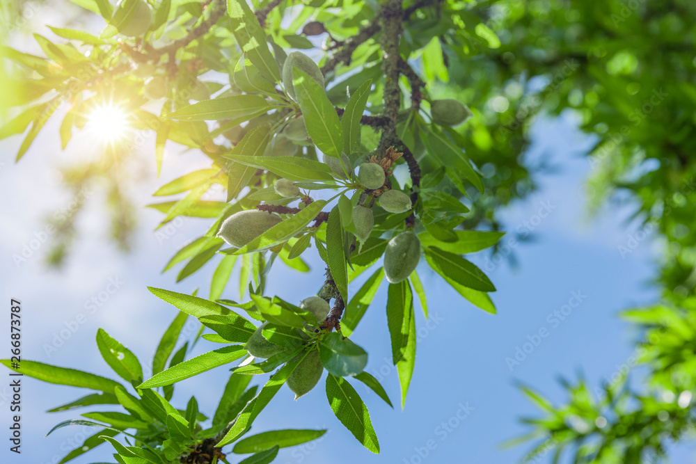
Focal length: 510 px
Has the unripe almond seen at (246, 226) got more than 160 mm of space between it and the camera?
yes
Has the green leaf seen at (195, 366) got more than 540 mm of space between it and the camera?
no
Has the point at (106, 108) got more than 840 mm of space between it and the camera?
no
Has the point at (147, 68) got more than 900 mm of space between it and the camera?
no
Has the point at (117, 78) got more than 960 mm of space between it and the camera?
no
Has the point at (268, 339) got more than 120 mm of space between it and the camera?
yes
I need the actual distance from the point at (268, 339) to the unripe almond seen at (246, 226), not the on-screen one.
about 64 mm
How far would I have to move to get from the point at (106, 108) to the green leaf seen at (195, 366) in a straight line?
about 216 mm
